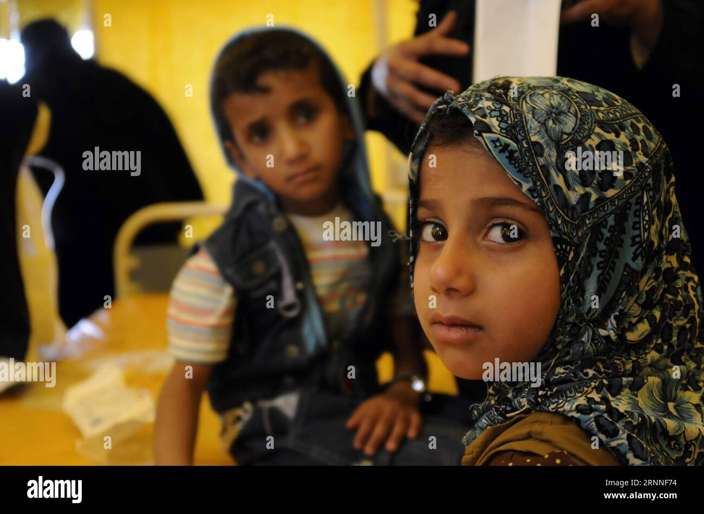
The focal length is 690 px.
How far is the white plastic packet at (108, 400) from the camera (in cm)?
105.4
